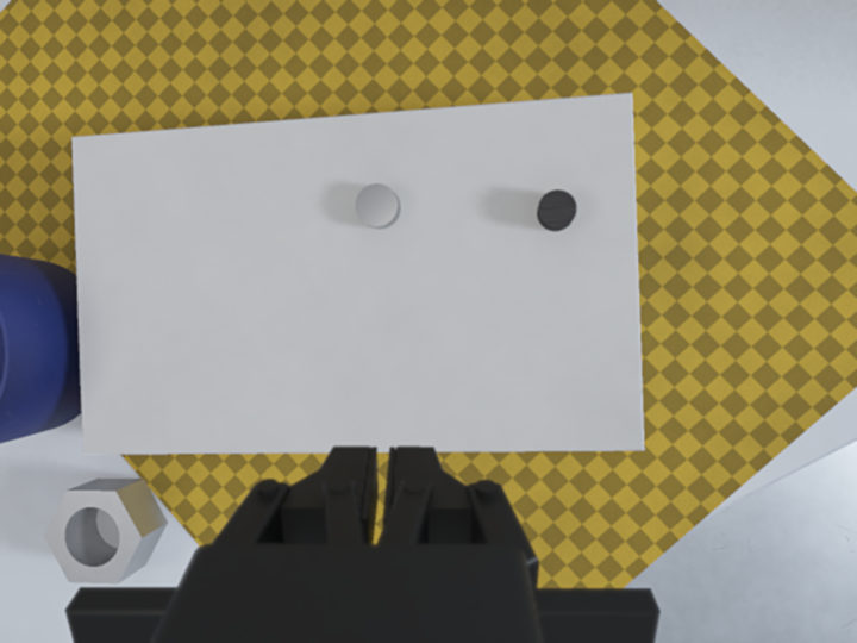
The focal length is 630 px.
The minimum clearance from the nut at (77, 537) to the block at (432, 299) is 0.02m.
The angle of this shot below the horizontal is 82°.
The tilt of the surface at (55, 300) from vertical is 1°.
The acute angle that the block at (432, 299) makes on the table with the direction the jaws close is 2°.
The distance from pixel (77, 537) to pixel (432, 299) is 0.19m.
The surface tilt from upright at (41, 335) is 1°.
